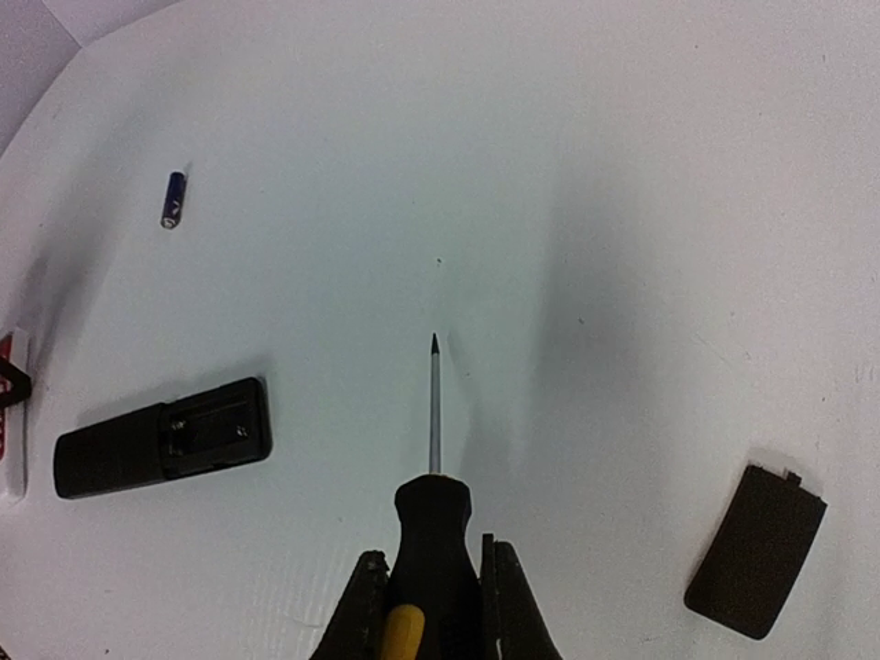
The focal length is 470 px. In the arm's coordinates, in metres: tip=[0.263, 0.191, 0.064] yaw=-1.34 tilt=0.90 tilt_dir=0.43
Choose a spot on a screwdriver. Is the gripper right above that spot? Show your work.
Screwdriver: at (436, 528)
Where the gripper would land: (427, 571)
Error right in the image ~ 0.003 m
Error up in the image ~ 0.010 m
Image right, in the arm's axes = (cos(yaw), sin(yaw)) = (cos(-1.34), sin(-1.34)) = (0.229, -0.973)
Image up, in the arm's axes = (-sin(yaw), cos(yaw)) = (0.973, 0.229)
Move = error right * image right + error up * image up = 0.003 * (0.229, -0.973) + 0.010 * (0.973, 0.229) = (0.010, -0.001) m
Target = tip + move = (0.263, 0.191) + (0.010, -0.001) = (0.273, 0.190) m
Distance to move = sqrt(0.010**2 + (-0.001)**2) = 0.010 m
Lined up (within 0.02 m)? 0.010 < 0.02, so yes
